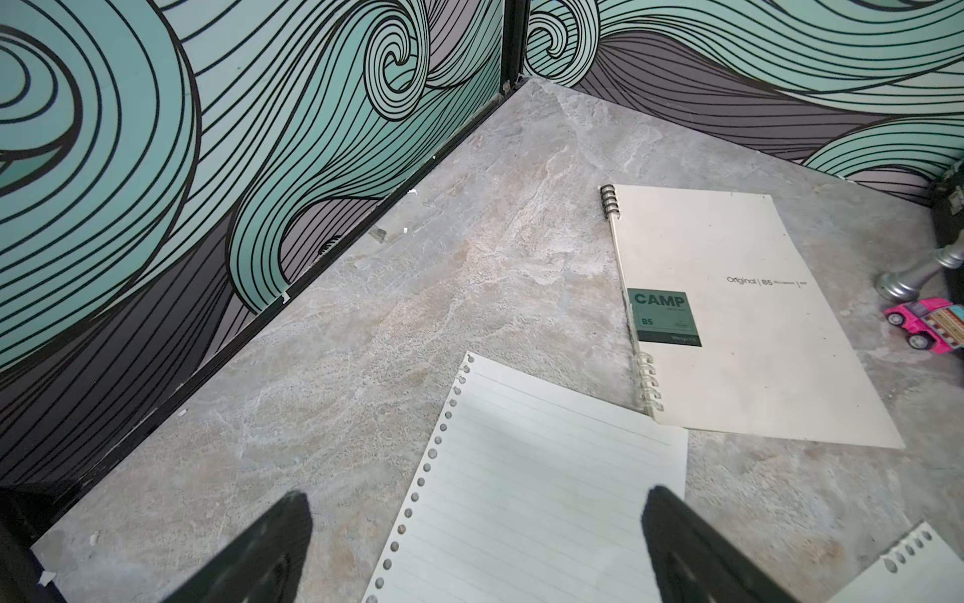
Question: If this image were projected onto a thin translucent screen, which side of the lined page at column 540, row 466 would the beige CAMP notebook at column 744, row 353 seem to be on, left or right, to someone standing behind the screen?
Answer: left

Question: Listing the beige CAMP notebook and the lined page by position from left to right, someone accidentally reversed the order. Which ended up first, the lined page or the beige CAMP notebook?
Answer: the beige CAMP notebook

